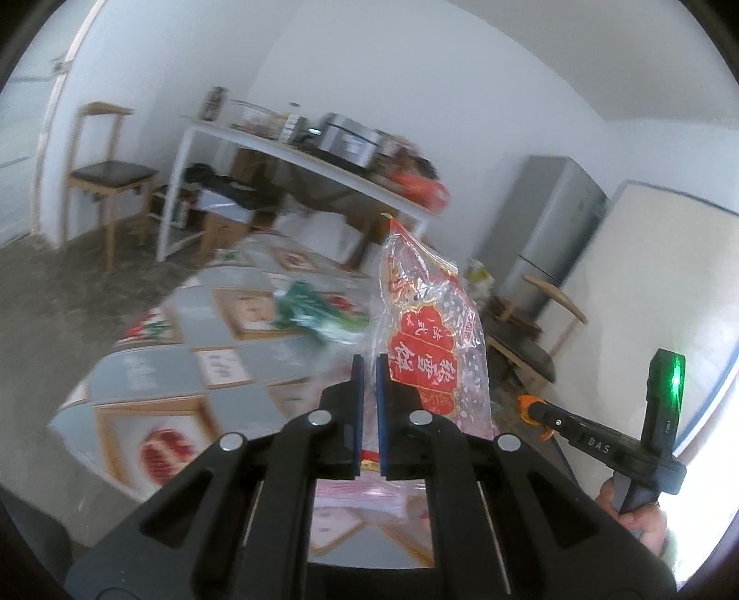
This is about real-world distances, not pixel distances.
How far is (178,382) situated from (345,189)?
187.5cm

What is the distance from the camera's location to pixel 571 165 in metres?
1.562

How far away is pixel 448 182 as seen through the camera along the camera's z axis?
222.3 cm

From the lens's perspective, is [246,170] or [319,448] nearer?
[319,448]

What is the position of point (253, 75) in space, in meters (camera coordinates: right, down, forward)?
(-1.015, -1.898, 1.753)

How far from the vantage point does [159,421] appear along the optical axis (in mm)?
192

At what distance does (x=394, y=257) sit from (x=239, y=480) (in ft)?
0.479

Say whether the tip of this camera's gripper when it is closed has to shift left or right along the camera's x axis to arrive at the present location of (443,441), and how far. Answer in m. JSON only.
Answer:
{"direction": "right", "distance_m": 0.020}

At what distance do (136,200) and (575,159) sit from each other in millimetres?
3667

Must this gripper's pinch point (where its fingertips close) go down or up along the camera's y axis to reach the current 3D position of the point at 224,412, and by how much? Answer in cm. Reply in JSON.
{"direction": "down", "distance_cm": 8.8}

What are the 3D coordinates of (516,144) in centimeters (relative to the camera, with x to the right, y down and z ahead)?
(130.7, -134.7, 205.9)

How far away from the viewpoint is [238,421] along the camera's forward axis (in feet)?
0.820

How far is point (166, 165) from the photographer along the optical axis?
1394mm

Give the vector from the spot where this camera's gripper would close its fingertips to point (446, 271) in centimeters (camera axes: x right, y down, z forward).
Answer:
(5.0, -5.0, 5.4)

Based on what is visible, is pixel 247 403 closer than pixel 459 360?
No

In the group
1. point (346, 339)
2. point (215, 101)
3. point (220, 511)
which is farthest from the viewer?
point (215, 101)

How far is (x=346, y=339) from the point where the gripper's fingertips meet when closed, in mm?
278

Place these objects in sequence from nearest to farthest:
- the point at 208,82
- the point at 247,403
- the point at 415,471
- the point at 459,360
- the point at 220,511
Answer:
the point at 220,511 → the point at 415,471 → the point at 459,360 → the point at 247,403 → the point at 208,82

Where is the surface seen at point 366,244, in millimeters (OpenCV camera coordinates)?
(-29, -338, 1903)

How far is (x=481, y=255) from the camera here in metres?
2.398

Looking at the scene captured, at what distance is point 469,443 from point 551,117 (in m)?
3.028

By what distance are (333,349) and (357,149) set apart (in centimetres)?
87.8

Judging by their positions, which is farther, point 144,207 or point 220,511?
point 144,207

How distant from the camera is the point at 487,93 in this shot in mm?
1878

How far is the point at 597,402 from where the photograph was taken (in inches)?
44.61

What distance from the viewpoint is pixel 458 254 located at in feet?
8.169

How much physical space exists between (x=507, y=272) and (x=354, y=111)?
1760 mm
